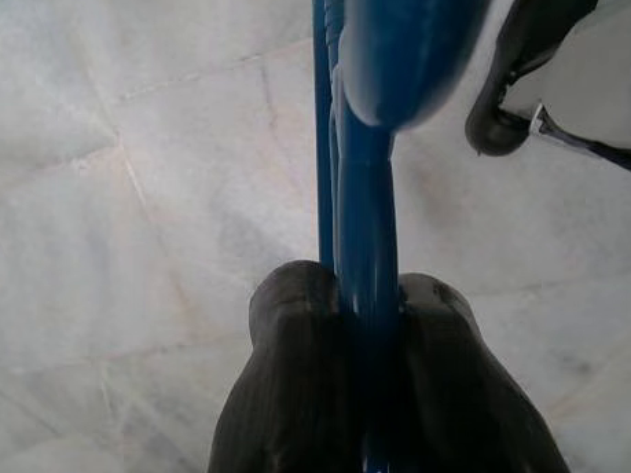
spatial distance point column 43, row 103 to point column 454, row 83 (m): 0.676
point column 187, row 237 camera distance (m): 0.680
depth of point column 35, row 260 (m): 0.727
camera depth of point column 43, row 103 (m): 0.640
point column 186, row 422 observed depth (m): 0.798
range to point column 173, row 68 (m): 0.603
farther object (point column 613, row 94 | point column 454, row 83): point column 613, row 94
